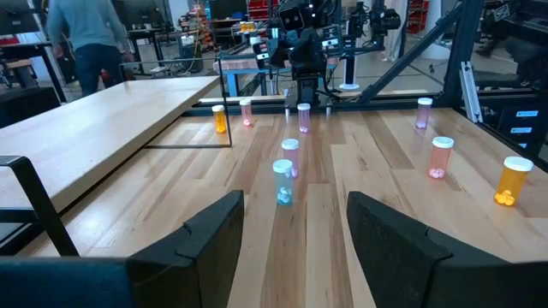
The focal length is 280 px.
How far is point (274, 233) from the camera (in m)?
0.347
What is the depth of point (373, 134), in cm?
58.6
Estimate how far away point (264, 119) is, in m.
0.726
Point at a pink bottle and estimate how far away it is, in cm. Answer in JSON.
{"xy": [425, 102], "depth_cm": 57.4}
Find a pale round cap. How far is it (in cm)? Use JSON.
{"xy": [518, 163], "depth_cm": 33.5}
